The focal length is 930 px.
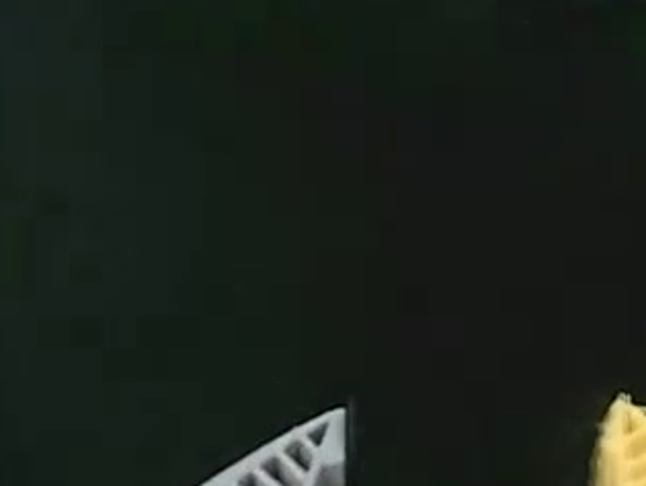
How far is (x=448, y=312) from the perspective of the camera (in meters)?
0.344

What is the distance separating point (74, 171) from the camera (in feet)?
1.209

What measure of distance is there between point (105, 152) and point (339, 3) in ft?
0.417

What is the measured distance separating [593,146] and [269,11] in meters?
0.155

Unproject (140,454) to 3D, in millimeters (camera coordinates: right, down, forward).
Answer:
(-59, 69, 315)

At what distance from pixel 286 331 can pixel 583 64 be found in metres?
0.187

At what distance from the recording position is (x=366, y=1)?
42.3 cm

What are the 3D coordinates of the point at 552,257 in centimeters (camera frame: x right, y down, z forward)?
(9.0, 0.6, 35.8)

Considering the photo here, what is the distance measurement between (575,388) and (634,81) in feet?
0.508

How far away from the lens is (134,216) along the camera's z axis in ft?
1.181

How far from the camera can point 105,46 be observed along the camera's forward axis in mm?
401

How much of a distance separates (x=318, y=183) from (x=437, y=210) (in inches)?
1.91

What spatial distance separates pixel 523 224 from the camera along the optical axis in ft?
1.198

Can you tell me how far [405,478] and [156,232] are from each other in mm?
129

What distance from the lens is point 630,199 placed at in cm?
37.4

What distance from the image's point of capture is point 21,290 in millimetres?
342

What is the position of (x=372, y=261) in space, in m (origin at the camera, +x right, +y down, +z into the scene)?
(0.019, 0.007, 0.354)

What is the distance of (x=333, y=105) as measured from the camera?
1.284ft
